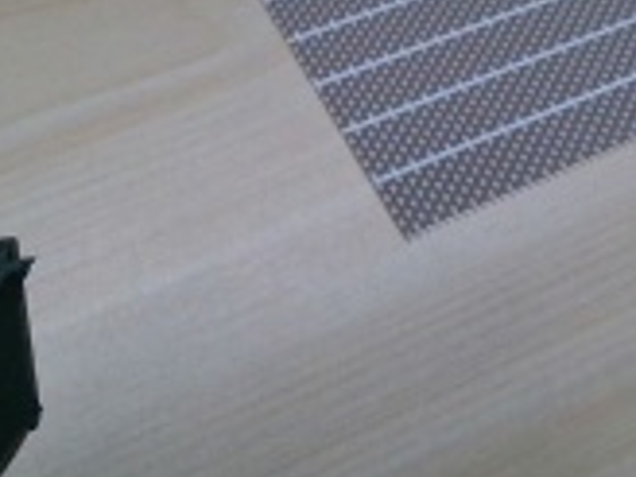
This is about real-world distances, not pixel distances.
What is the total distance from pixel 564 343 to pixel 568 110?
5.0 cm

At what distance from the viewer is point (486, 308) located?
0.144 meters

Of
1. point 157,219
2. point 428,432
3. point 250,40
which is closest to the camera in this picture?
point 428,432

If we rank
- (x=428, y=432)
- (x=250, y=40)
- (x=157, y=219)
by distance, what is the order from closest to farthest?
(x=428, y=432), (x=157, y=219), (x=250, y=40)

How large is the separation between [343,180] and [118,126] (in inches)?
1.79

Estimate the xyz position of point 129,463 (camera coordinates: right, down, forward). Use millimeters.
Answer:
(-29, 35, 132)

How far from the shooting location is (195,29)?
177 mm

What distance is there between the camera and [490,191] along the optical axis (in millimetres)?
155

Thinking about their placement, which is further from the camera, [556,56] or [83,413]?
[556,56]

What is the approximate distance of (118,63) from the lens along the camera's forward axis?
172 millimetres

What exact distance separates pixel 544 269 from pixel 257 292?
1.99 inches

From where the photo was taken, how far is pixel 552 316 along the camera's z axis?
0.143 m

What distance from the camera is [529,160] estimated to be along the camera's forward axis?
159 millimetres

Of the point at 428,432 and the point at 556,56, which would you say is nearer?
the point at 428,432

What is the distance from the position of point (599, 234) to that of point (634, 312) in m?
0.016

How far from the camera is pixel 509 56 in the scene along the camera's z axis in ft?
0.563

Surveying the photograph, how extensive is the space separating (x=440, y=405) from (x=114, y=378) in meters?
0.053

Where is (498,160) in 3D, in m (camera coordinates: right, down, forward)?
(0.034, -0.015, 0.159)

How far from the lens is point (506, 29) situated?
17.6 centimetres

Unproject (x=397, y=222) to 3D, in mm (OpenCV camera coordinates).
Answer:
(15, -3, 153)

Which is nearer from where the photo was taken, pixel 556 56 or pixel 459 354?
pixel 459 354

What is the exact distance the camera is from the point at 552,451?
0.132 metres

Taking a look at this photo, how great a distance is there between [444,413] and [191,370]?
0.137 feet
